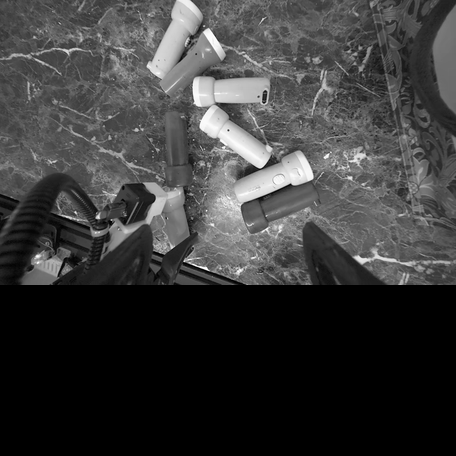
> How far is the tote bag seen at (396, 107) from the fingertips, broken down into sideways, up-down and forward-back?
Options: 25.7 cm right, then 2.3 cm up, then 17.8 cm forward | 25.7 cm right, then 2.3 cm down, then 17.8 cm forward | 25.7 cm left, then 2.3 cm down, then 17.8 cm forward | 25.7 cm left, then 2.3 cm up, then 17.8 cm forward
25.7 cm right, then 2.3 cm up, then 17.8 cm forward
